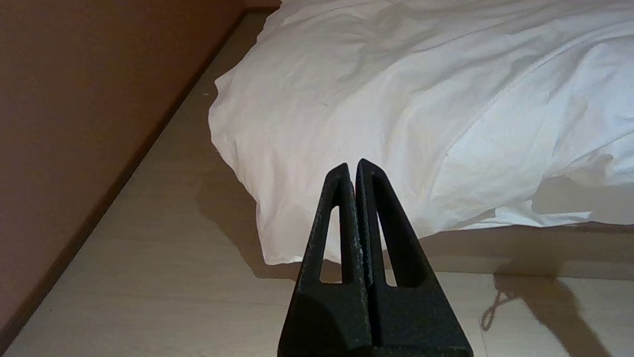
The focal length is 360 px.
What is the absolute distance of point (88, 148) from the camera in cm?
118.8

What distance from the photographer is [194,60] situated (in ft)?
6.214

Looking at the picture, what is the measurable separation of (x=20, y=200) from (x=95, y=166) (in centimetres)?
28.5

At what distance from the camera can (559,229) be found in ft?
2.766

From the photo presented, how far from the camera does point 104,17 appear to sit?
4.108 feet

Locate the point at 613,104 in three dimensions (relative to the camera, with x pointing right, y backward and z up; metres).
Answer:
(0.451, -0.541, 0.112)

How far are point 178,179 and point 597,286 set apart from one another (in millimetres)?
1372

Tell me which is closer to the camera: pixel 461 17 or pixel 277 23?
pixel 461 17

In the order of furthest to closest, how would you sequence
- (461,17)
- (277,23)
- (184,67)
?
(184,67), (277,23), (461,17)

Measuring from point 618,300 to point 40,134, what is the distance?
163.6 centimetres

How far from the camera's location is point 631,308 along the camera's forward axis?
905 mm

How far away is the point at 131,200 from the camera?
4.220 ft

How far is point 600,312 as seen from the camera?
901 millimetres

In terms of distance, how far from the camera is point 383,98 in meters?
0.616

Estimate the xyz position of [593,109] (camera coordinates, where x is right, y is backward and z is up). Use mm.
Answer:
(422, -544, 105)

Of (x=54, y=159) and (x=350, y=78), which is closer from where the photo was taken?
(x=350, y=78)

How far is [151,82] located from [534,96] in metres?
1.439

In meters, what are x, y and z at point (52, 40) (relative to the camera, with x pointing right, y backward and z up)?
(-0.758, -1.051, 0.394)

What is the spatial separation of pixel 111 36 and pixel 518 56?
4.240 ft

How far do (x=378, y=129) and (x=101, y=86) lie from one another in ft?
3.523

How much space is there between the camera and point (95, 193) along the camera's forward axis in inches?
48.17

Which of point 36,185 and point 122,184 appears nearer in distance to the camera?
point 36,185

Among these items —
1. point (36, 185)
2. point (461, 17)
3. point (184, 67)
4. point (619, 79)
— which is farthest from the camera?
point (184, 67)
